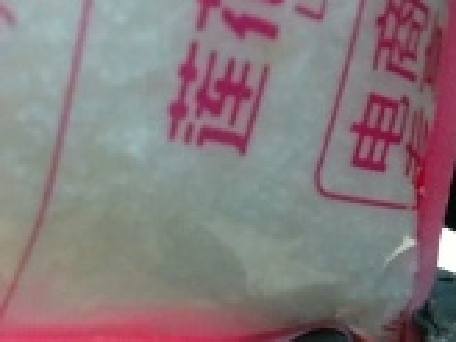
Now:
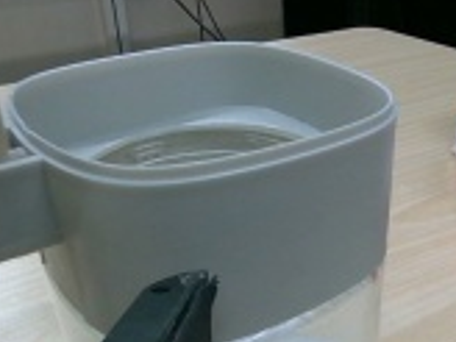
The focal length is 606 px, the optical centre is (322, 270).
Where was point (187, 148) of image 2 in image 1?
out of view
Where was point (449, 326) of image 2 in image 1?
out of view
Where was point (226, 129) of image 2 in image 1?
out of view
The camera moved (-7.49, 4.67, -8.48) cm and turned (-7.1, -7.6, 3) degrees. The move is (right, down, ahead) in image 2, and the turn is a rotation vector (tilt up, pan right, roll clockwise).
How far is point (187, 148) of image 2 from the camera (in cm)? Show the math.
Same point in image 1: out of view, so can't triangulate
Depth by eye ≈ 15.6 cm
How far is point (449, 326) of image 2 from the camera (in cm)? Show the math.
Same point in image 1: out of view, so can't triangulate
Depth by eye ≈ 22.9 cm
